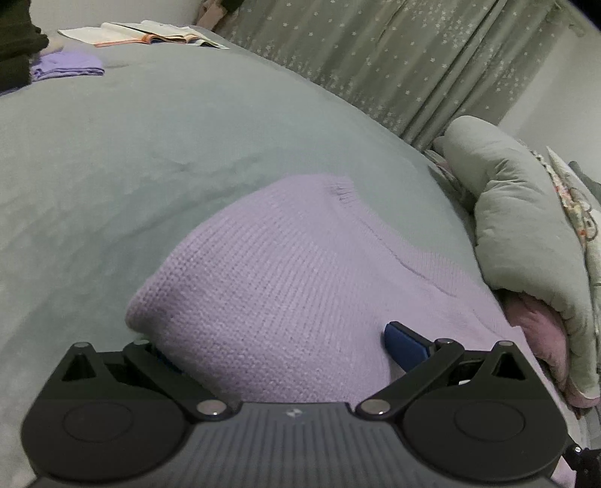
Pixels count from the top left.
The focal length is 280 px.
[INFO] the point at column 387, row 343 z distance from camera: 13.7 centimeters
[INFO] the point at column 302, row 148 observed depth: 38.2 centimeters
[INFO] 3D distance between the point at column 387, row 343 and the point at column 279, row 376: 6.9 centimeters
[INFO] the point at column 532, row 203 depth value: 39.4 centimeters
